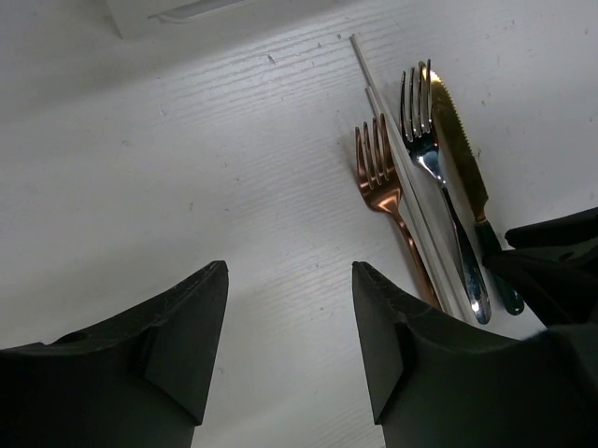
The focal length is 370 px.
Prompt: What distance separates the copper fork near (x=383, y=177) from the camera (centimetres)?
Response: 23.0 cm

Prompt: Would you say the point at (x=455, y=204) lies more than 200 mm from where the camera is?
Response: Yes

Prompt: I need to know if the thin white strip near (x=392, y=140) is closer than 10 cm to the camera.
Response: No

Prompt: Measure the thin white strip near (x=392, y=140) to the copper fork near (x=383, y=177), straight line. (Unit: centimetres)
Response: 2.4 cm

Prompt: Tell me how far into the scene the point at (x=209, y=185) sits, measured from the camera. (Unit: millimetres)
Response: 201 mm

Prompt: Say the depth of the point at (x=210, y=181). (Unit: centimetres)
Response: 20.1 cm

